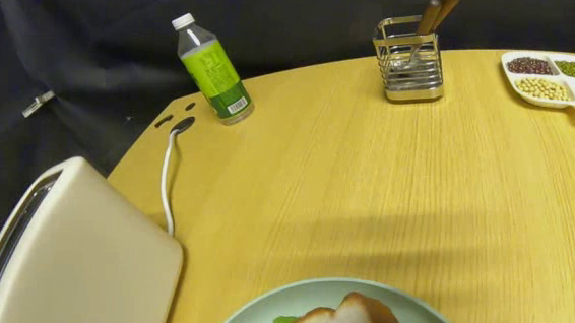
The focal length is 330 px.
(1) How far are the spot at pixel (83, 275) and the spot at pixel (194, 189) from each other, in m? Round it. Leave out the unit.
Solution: 0.23
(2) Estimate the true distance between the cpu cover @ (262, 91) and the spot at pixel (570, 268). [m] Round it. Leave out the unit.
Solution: No cpu cover visible.
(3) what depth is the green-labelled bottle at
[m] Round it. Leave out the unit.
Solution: 0.47
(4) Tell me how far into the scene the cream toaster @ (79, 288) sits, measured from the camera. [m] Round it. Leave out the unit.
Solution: 0.19
